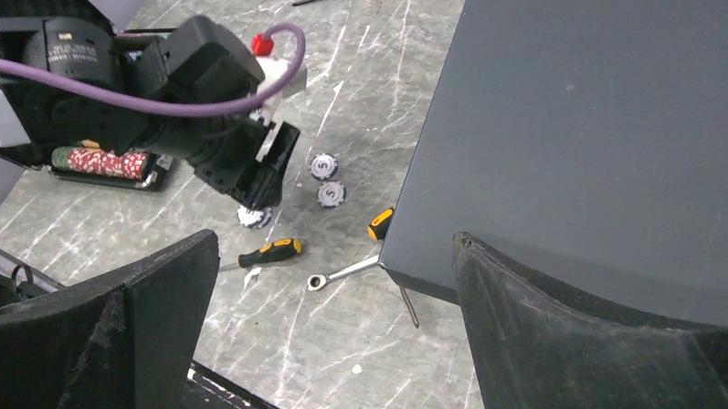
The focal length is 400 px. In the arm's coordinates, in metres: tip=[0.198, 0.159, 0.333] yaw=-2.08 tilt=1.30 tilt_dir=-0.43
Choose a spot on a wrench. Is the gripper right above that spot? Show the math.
Wrench: at (317, 280)
Where the gripper would land: (421, 322)
Offset right in the image: about -0.123 m
Offset up in the image: about 0.052 m
Image right, in the arm's axes = (cos(yaw), sin(yaw)) = (cos(-2.08), sin(-2.08)) = (-0.487, -0.873)
Image up, in the arm's axes = (-sin(yaw), cos(yaw)) = (0.873, -0.487)
Move = offset right * image right + offset up * image up = -0.123 * (-0.487, -0.873) + 0.052 * (0.873, -0.487) = (0.105, 0.082) m
Target = tip + move = (0.198, 0.159) + (0.105, 0.082) = (0.303, 0.241) m
Length of the move = sqrt(0.105^2 + 0.082^2) = 0.133 m
Lined up (within 0.02 m)? 0.133 >= 0.02, so no
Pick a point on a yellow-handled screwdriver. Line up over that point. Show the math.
Yellow-handled screwdriver: at (285, 248)
Where the gripper would land: (421, 322)
Offset right in the image: about -0.157 m
Offset up in the image: about 0.088 m
Image right, in the arm's axes = (cos(yaw), sin(yaw)) = (cos(-2.08), sin(-2.08)) = (-0.487, -0.873)
Image up, in the arm's axes = (-sin(yaw), cos(yaw)) = (0.873, -0.487)
Move = offset right * image right + offset up * image up = -0.157 * (-0.487, -0.873) + 0.088 * (0.873, -0.487) = (0.153, 0.094) m
Target = tip + move = (0.198, 0.159) + (0.153, 0.094) = (0.351, 0.253) m
Length of the move = sqrt(0.153^2 + 0.094^2) = 0.180 m
Lined up to begin with (within 0.02 m)? 0.180 >= 0.02, so no
